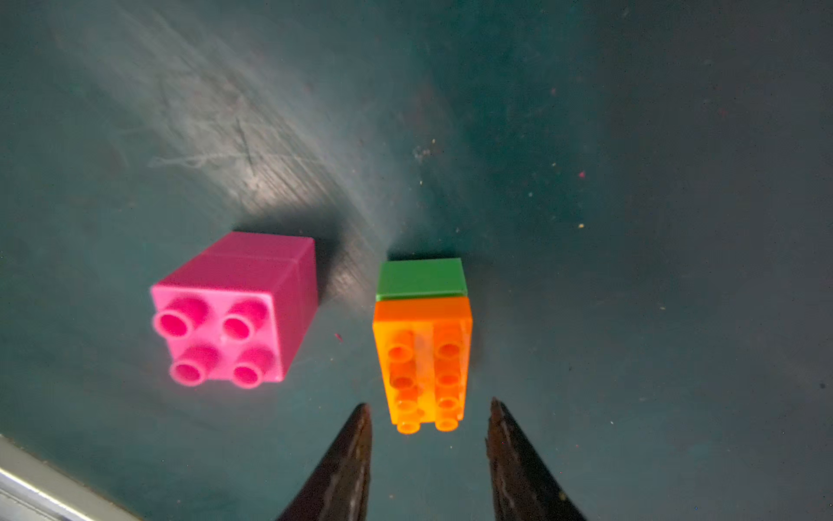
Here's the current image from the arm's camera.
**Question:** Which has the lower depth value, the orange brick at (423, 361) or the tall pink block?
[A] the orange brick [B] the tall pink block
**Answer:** [B] the tall pink block

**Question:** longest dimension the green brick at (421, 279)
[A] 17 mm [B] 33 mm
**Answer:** [B] 33 mm

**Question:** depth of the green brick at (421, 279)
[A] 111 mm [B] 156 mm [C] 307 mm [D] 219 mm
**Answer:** [A] 111 mm

